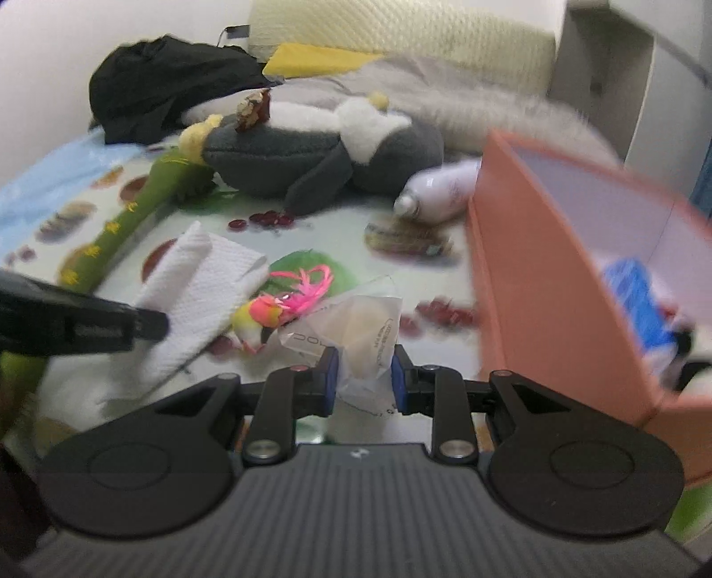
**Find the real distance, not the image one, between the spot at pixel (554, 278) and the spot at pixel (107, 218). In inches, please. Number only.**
18.4

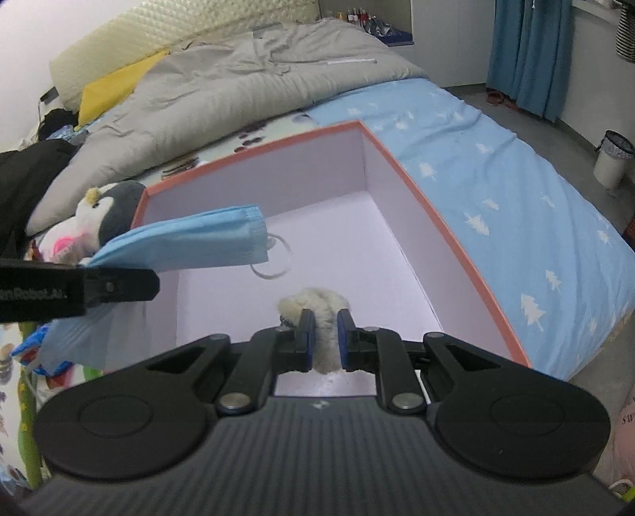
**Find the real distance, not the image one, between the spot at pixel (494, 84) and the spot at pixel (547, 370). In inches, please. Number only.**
91.4

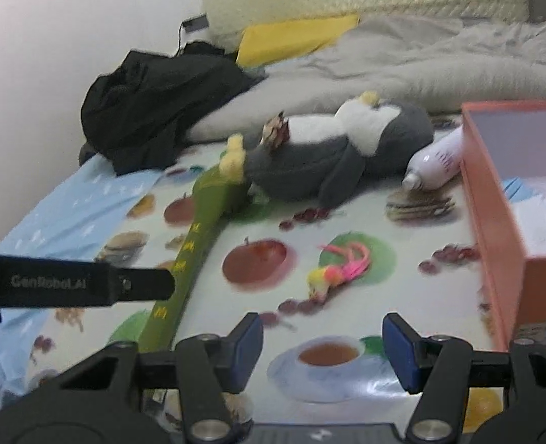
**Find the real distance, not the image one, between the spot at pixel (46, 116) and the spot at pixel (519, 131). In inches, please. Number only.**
66.6

